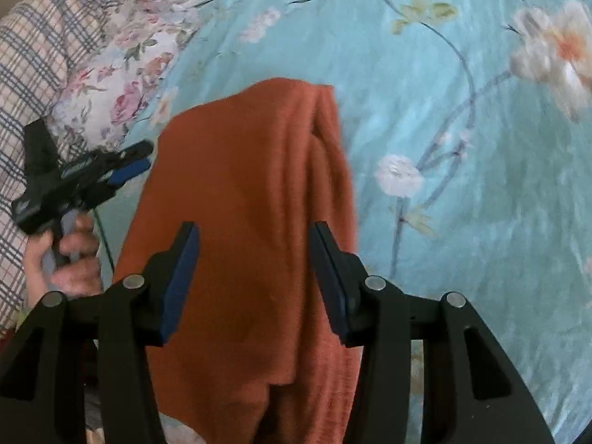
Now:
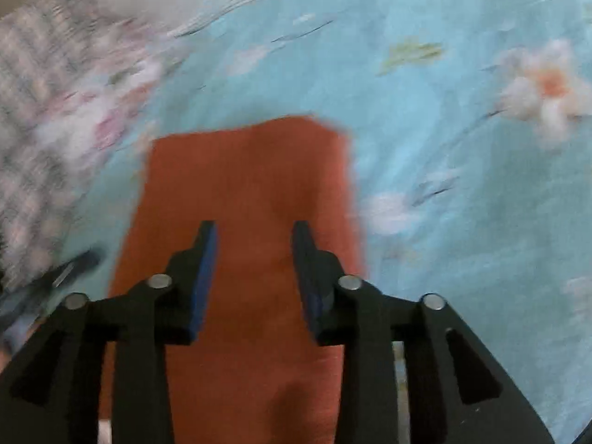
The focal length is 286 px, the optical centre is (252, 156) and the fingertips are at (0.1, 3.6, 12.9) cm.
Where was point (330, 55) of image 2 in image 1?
[341, 16]
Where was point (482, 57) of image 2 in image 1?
[495, 17]
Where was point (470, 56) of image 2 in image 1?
[483, 15]
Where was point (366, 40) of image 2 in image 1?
[377, 0]
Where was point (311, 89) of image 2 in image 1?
[323, 50]
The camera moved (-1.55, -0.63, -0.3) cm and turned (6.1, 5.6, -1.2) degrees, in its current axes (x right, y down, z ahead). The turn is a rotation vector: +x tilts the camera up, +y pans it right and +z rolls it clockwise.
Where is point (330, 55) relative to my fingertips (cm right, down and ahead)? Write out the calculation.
Same point in image 1: (341, 16)
Lens distortion: too large to triangulate
Depth ~ 29.6 cm
Right of the camera ~ 8.6 cm
Down from the camera ~ -11.2 cm
From the fingertips = (right, down, depth) - fingertips = (8.6, -11.2, 29.6) - (0.1, 3.6, 12.9) = (8.5, -14.8, 16.7) cm
Would closing now pinch that exact spot? no
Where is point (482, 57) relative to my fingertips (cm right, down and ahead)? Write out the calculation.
Same point in image 1: (495, 17)
Lens distortion: too large to triangulate
Depth ~ 17.8 cm
Right of the camera ~ 20.0 cm
Down from the camera ~ -8.6 cm
From the fingertips = (right, down, depth) - fingertips = (20.0, -8.6, 17.8) - (0.1, 3.6, 12.9) = (19.9, -12.2, 4.9) cm
Would closing now pinch that exact spot? no
